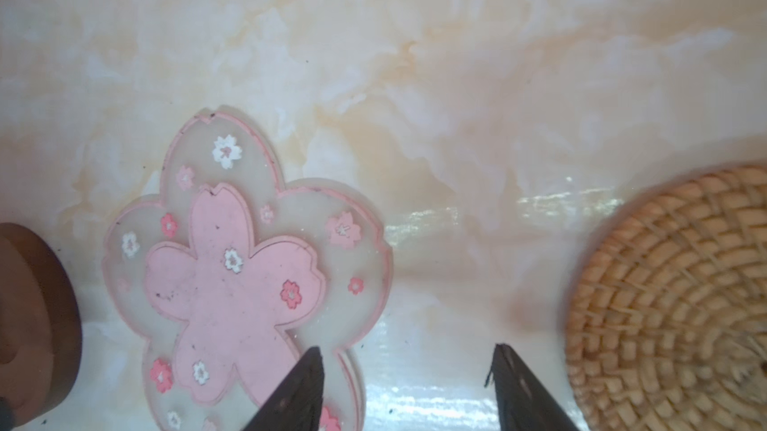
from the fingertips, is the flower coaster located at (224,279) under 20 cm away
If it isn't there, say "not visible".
yes
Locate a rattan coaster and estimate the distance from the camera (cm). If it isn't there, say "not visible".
(718,315), 8.9 cm
